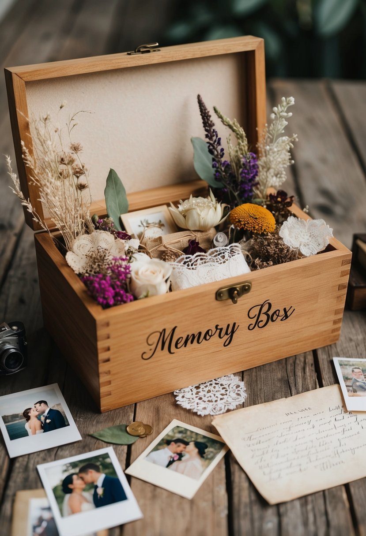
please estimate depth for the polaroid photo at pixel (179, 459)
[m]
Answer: 0.944 m.
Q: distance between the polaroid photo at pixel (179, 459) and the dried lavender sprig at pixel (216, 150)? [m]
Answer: 0.404 m.
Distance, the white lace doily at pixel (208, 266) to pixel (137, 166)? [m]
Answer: 0.231 m.
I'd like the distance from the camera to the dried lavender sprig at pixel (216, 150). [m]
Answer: 1.133 m.
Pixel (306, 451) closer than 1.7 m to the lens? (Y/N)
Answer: Y.
